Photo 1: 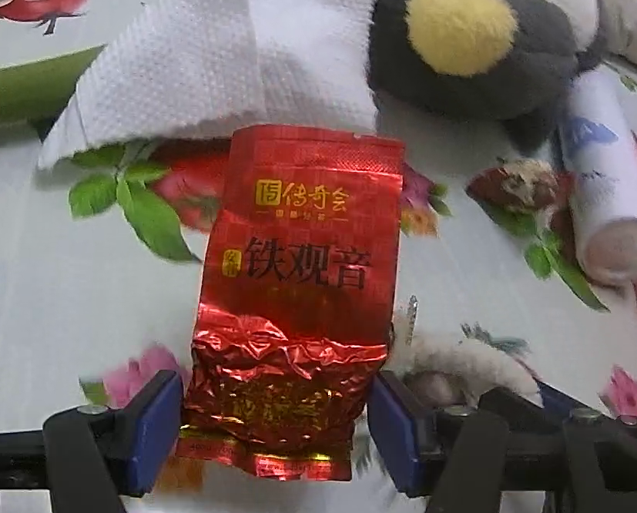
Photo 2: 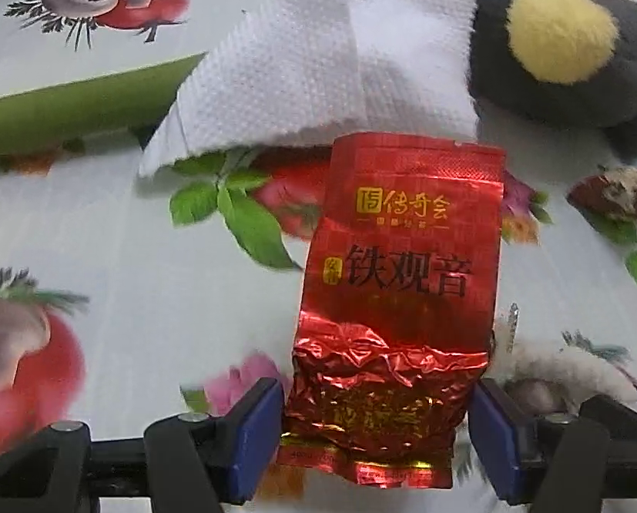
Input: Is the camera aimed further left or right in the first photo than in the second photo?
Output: Right.
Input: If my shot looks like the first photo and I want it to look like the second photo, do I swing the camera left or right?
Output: Left.
